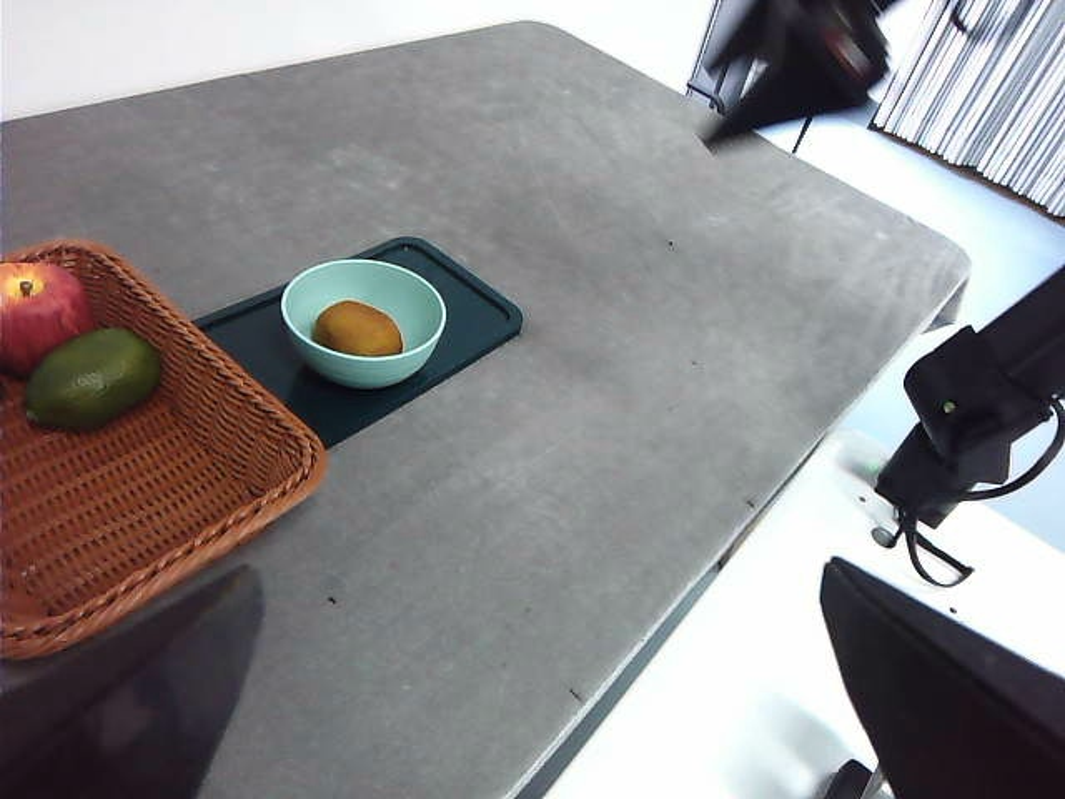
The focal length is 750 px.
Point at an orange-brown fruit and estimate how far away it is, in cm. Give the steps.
Pixel: (358, 330)
Edge pixels: (318, 317), (403, 345)
Size in pixels = √((403 − 318)² + (345 − 317)²) = 89 px
Physical size ≈ 6.8 cm
Depth = focal length × physical size / size in pixels = 750 × 6.8 / 89 = 57.3 cm
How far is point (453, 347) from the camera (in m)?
0.649
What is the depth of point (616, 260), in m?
0.802
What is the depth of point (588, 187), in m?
0.900
